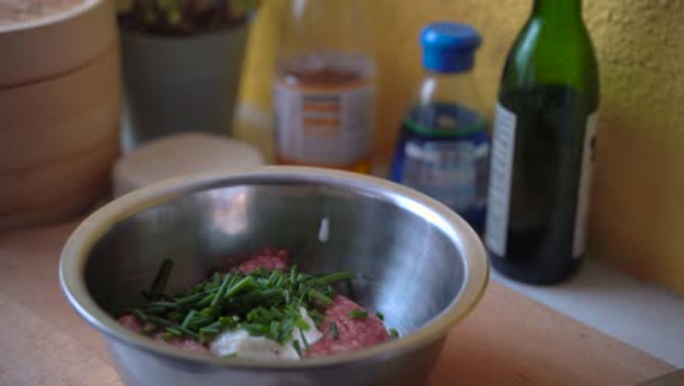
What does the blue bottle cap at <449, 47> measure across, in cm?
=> ~3.7 centimeters
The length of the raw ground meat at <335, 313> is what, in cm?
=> ~14.4 centimeters
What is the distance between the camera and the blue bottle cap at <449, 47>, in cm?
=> ~98.5 centimeters
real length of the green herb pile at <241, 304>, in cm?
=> ~12.6 centimeters
